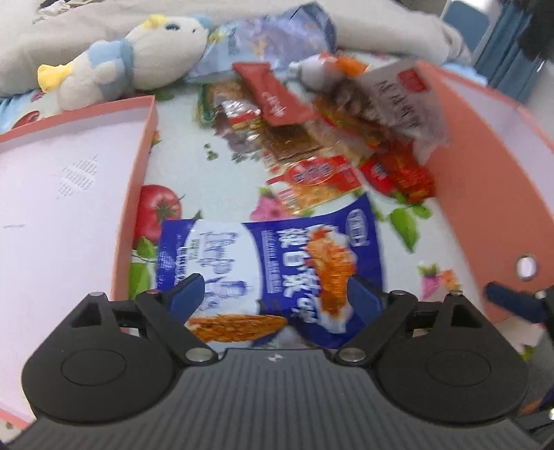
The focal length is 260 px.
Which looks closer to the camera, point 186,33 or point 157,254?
point 157,254

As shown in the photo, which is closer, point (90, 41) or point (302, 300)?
point (302, 300)

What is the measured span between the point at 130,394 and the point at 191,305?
8.2 centimetres

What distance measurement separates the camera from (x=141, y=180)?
0.723ft

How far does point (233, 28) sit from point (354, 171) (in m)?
0.28

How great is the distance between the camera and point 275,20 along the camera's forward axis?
1.093 ft

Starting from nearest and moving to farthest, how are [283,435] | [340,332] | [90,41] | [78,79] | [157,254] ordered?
[283,435], [340,332], [157,254], [78,79], [90,41]

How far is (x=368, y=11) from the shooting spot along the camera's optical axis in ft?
1.65

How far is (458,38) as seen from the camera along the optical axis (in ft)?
2.02

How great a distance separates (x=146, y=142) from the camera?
234mm

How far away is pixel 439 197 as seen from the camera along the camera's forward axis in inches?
10.41

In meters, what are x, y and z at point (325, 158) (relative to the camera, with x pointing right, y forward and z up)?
(0.053, 0.275, 0.065)

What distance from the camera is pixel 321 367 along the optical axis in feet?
0.18

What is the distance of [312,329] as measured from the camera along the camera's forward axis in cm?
15.7

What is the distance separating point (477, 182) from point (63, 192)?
1.418 ft

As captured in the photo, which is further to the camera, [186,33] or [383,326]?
[186,33]

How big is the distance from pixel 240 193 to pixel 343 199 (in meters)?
0.10

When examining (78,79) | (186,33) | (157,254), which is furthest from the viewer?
(186,33)

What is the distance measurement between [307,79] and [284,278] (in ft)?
0.97

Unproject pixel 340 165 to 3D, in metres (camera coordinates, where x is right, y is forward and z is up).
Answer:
(0.069, 0.272, 0.056)

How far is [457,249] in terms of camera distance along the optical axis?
236mm

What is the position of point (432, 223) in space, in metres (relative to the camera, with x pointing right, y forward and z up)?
(0.174, 0.252, -0.007)

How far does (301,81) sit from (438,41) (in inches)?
25.69
